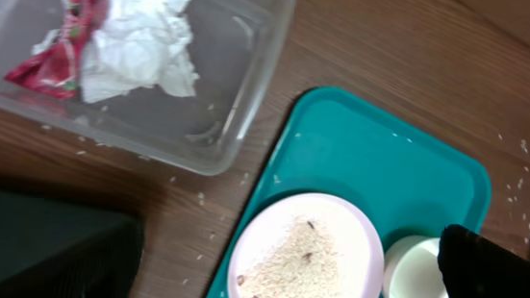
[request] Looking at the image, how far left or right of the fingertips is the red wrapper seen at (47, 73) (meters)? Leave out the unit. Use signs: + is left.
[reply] +0.23
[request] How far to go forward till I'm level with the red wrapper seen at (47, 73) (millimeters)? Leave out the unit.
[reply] 209
